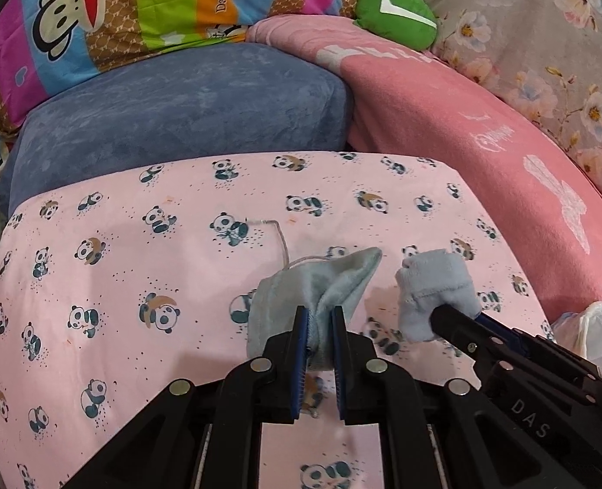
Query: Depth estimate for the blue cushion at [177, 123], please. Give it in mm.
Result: 338mm
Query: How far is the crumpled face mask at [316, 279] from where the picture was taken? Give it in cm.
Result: 13cm
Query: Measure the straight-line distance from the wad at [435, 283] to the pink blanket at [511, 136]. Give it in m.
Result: 0.58m
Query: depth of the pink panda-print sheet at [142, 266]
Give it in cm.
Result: 19cm
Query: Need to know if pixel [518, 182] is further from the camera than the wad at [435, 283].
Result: yes
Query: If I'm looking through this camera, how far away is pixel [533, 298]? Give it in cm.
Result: 24cm
